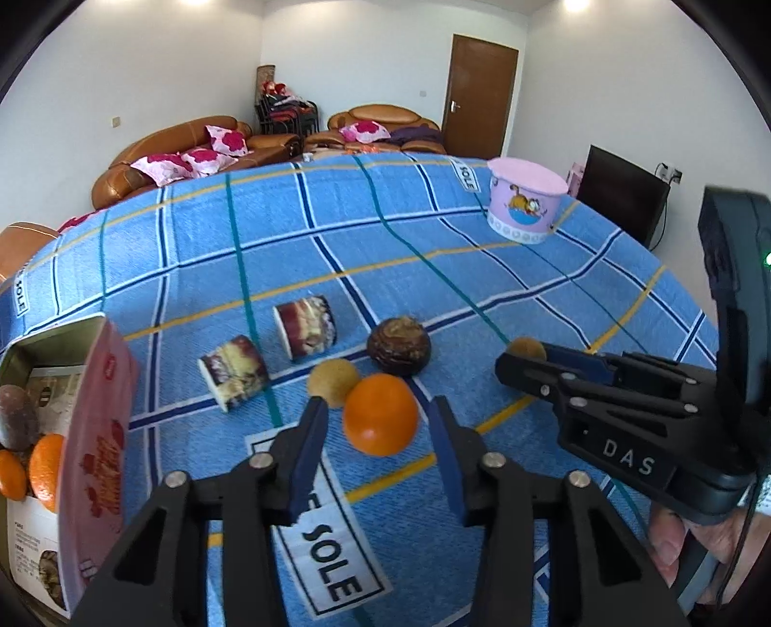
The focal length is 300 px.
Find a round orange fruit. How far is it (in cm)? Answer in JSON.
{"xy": [381, 418], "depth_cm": 11.9}
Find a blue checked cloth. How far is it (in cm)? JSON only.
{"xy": [153, 262], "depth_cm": 22.3}
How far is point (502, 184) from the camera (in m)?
0.29
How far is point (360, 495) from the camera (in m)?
0.12
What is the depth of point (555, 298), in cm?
24.4
